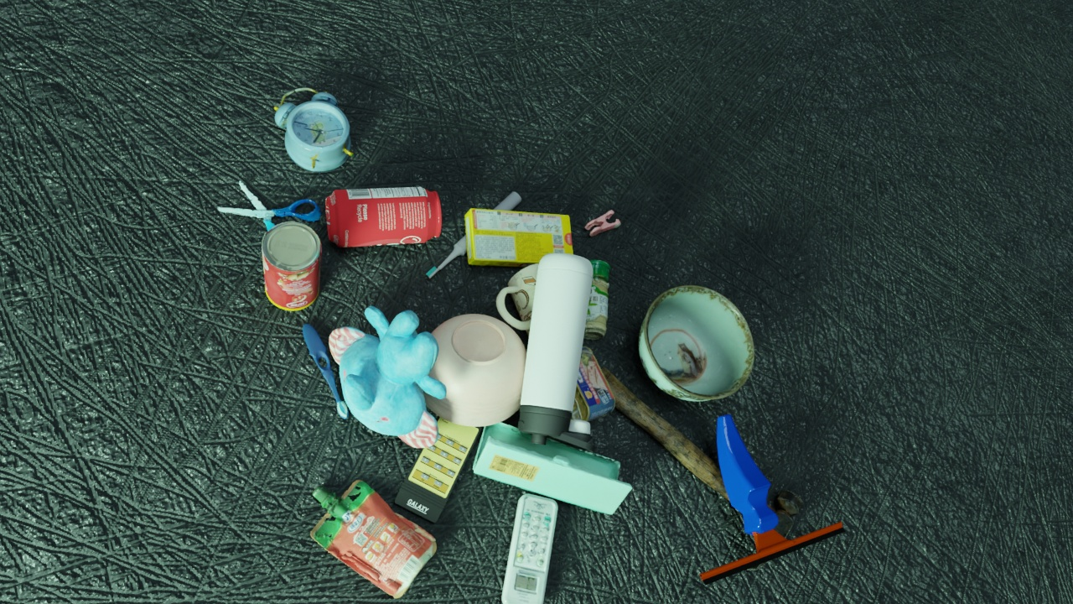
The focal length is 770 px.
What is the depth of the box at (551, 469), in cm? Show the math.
Edges: (478, 445), (628, 495)
Actual size parallel to the image plane ≈ 19.3 cm
Apparent size = √((628 − 478)² + (495 − 445)²) = 158 px
Distance from the camera = focal length × actual size ÷ apparent size = 770 × 19.3 ÷ 158 = 94.1 cm
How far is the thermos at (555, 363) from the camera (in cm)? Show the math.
Edges: (557, 253), (556, 440)
Actual size parallel to the image plane ≈ 22.9 cm
Apparent size = √((557 − 556)² + (440 − 253)²) = 187 px
Distance from the camera = focal length × actual size ÷ apparent size = 770 × 22.9 ÷ 187 = 94.3 cm
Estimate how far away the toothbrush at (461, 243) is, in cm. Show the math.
Edges: (428, 277), (519, 194)
Actual size parallel to the image plane ≈ 17.3 cm
Apparent size = √((519 − 428)² + (277 − 194)²) = 123 px
Distance from the camera = focal length × actual size ÷ apparent size = 770 × 17.3 ÷ 123 = 108.3 cm
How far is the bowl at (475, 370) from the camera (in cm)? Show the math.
Edges: (475, 314), (475, 427)
Actual size parallel to the image plane ≈ 14.0 cm
Apparent size = 427 − 314 = 113 px
Distance from the camera = focal length × actual size ÷ apparent size = 770 × 14.0 ÷ 113 = 95.4 cm
